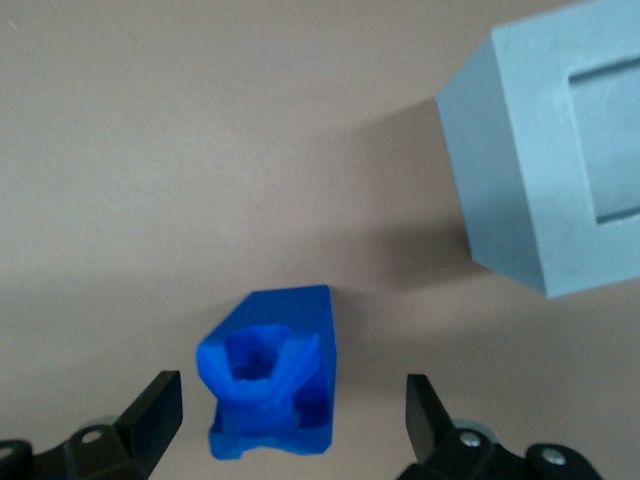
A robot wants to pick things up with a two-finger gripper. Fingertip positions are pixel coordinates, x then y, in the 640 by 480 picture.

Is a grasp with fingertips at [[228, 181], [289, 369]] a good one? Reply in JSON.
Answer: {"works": false, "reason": "finger_hits_object"}

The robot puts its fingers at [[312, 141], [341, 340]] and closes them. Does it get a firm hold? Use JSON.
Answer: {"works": false, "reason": "finger_hits_object"}

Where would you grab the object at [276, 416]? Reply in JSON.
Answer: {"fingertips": [[193, 376], [358, 363]]}

